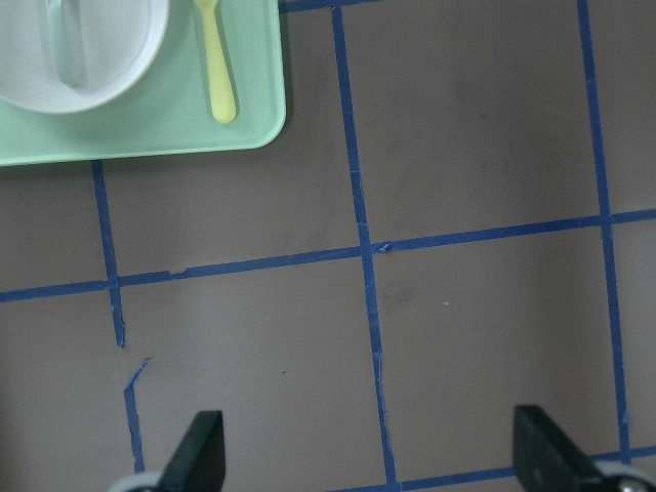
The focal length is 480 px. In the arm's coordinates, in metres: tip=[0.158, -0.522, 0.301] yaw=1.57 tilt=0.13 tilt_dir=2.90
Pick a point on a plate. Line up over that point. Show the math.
Plate: at (114, 51)
Spot straight below the gripper: (336, 313)
Error right in the image ~ -0.202 m
Error up in the image ~ 0.249 m
Image right, in the arm's axes = (cos(yaw), sin(yaw)) = (cos(1.57), sin(1.57)) = (0.001, 1.000)
Image up, in the arm's axes = (-sin(yaw), cos(yaw)) = (-1.000, 0.001)
Move = error right * image right + error up * image up = -0.202 * (0.001, 1.000) + 0.249 * (-1.000, 0.001) = (-0.249, -0.202) m
New position = tip + move = (0.158, -0.522) + (-0.249, -0.202) = (-0.091, -0.724) m
Length of the move = sqrt((-0.249)**2 + (-0.202)**2) = 0.321 m
Lined up before moving (within 0.02 m)? 0.321 >= 0.02, so no
